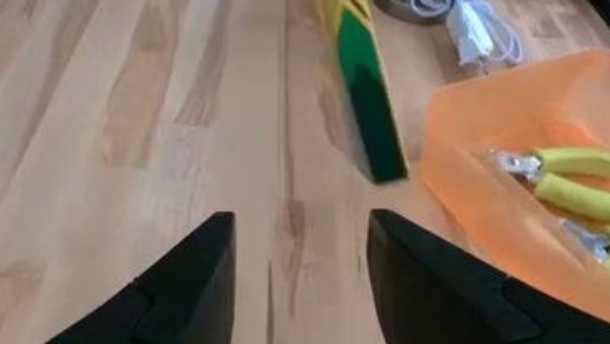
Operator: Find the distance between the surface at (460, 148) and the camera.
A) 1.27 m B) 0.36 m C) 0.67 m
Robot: B
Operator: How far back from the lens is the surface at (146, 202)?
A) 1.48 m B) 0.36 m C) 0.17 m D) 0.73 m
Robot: B
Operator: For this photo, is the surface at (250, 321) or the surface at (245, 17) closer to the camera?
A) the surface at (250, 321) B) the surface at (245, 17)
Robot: A
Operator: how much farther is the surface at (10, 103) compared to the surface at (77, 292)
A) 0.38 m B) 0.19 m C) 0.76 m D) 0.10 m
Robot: D
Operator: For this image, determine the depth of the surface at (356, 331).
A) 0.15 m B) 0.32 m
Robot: B
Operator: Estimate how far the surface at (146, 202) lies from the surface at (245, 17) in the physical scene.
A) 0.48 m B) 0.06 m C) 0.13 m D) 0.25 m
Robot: D
